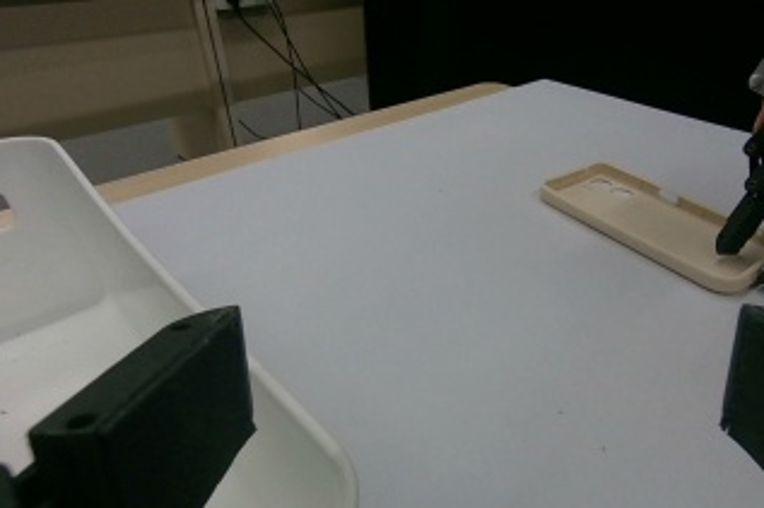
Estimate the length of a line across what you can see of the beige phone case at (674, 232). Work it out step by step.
Real size ~ 16.9 cm
Edge pixels: (547, 180), (763, 270)
Apparent size = sqrt((763 - 547)**2 + (270 - 180)**2) = 234 px
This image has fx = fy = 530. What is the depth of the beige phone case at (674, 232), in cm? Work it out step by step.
Depth = focal length * real size / apparent size = 530 * 16.9 / 234 = 38.3 cm
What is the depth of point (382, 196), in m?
0.416
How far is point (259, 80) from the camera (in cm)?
162.9
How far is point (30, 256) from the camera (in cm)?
26.9
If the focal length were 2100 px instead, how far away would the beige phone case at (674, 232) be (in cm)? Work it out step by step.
Depth = focal length * real size / apparent size = 2100 * 16.9 / 234 = 151.7 cm
